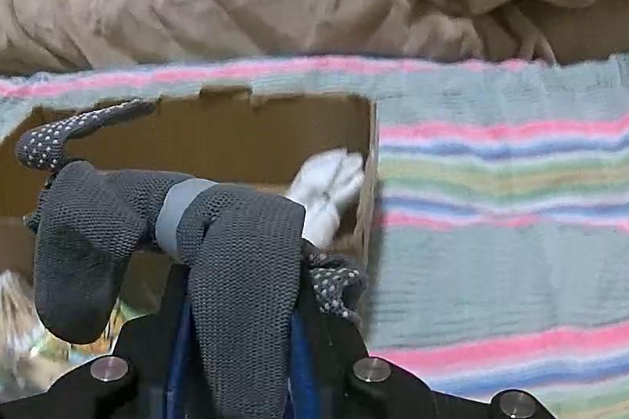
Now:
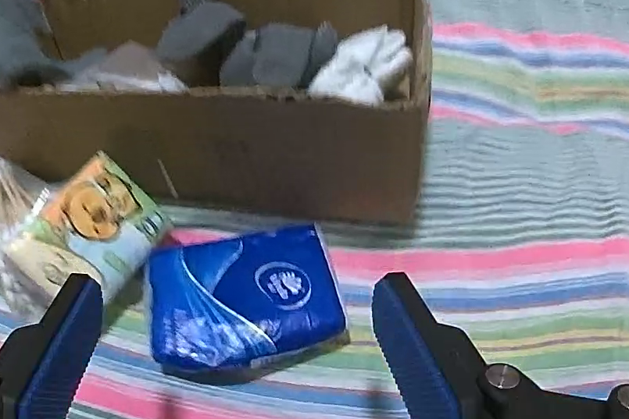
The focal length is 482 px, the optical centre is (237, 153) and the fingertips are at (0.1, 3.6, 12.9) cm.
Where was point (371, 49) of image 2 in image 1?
[331, 173]
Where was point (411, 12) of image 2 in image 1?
[366, 134]
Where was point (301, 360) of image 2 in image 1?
out of view
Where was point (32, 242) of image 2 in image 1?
[38, 356]
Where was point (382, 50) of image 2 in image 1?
[341, 174]
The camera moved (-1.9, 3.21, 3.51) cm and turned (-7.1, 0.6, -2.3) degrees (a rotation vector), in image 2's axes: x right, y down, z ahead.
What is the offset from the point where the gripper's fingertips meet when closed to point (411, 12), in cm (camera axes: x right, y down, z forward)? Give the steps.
In image 1: (366, 134)
Lens distortion: too large to triangulate
Estimated depth ≈ 24.6 cm
Right of the camera ≈ 9.6 cm
Down from the camera ≈ -7.8 cm
Offset = (right, down, depth) − fingertips = (9.6, -7.8, 24.6) − (0.1, 3.6, 12.9) = (9.5, -11.4, 11.7) cm
Between the fingers? no
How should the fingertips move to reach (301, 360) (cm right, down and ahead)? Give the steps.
In image 1: out of view, so can't triangulate
Estimated depth ≈ 17.4 cm
Right of the camera ≈ 2.5 cm
Down from the camera ≈ 8.1 cm
Offset = (right, down, depth) − fingertips = (2.5, 8.1, 17.4) − (0.1, 3.6, 12.9) = (2.4, 4.5, 4.5) cm
Between the fingers? no
